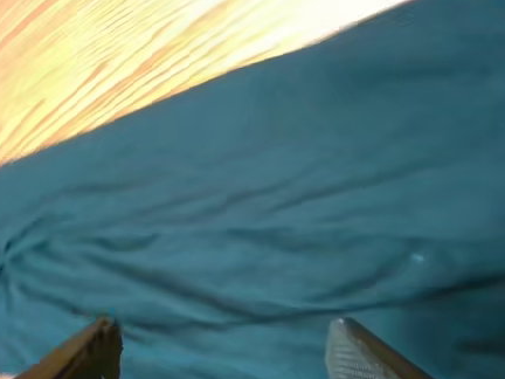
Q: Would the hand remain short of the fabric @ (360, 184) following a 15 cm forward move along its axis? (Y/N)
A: N
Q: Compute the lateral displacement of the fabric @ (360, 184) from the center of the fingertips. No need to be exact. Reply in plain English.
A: Seen from the wrist camera, the fabric @ (360, 184) is offset from the fingertips by 3 in to the right.
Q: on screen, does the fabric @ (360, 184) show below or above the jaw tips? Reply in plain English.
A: In the camera image, the fabric @ (360, 184) is above the jaw tips.
